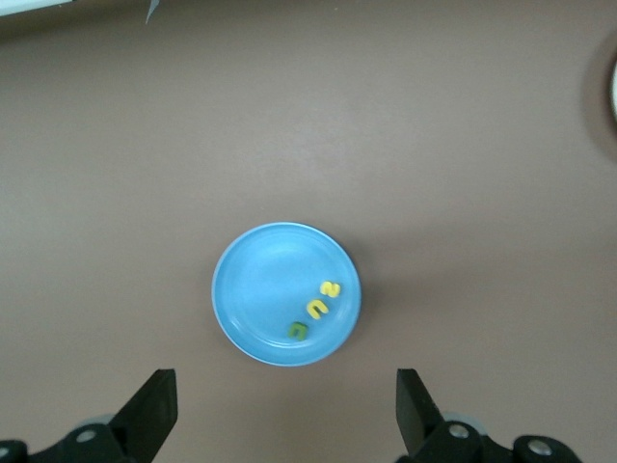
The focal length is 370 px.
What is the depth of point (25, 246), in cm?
52.9
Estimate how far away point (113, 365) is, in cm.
54.5
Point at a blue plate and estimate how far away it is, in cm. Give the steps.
Location: (273, 270)
Edge pixels: (212, 294), (360, 294)
Size in the image = 360 - 212 = 148 px
True size ≈ 19.8 cm
Distance from the camera = focal length · true size / size in the image = 370 · 19.8 / 148 = 49.5 cm
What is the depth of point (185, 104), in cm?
49.6
